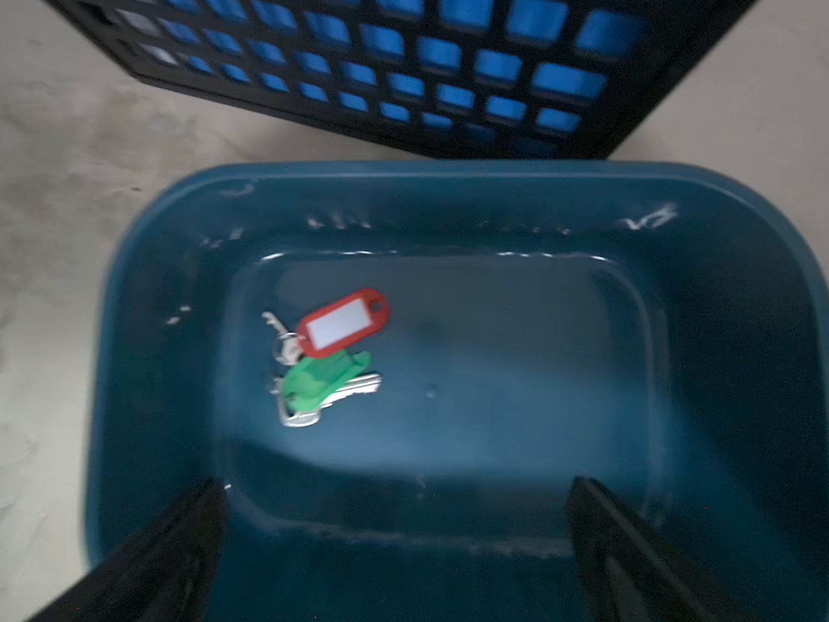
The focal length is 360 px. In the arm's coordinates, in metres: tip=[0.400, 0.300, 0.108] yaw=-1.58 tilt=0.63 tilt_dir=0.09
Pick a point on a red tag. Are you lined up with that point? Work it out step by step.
Red tag: pixel (344, 322)
Spot straight below the gripper: (411, 433)
Error right in the image ≈ -0.034 m
Error up in the image ≈ 0.052 m
Image right, in the arm's axes = (cos(yaw), sin(yaw)) = (cos(-1.58), sin(-1.58)) = (-0.009, -1.000)
Image up, in the arm's axes = (-sin(yaw), cos(yaw)) = (1.000, -0.009)
Move = error right × image right + error up × image up = -0.034 × (-0.009, -1.000) + 0.052 × (1.000, -0.009) = (0.052, 0.034) m
Goal = tip + move = (0.400, 0.300) + (0.052, 0.034) = (0.452, 0.334) m
Distance to move = √(0.052² + 0.034²) = 0.062 m
Lined up (within 0.02 m)? 0.062 ≥ 0.02, so no
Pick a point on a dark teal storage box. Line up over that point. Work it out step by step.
Dark teal storage box: pixel (609, 338)
Spot straight below the gripper: (411, 433)
Error right in the image ≈ 0.099 m
Error up in the image ≈ 0.045 m
Image right, in the arm's axes = (cos(yaw), sin(yaw)) = (cos(-1.58), sin(-1.58)) = (-0.009, -1.000)
Image up, in the arm's axes = (-sin(yaw), cos(yaw)) = (1.000, -0.009)
Move = error right × image right + error up × image up = 0.099 × (-0.009, -1.000) + 0.045 × (1.000, -0.009) = (0.044, -0.099) m
Goal = tip + move = (0.400, 0.300) + (0.044, -0.099) = (0.444, 0.201) m
Distance to move = √(0.044² + (-0.099)²) = 0.108 m
Lined up before moving (within 0.02 m)? 0.108 ≥ 0.02, so no
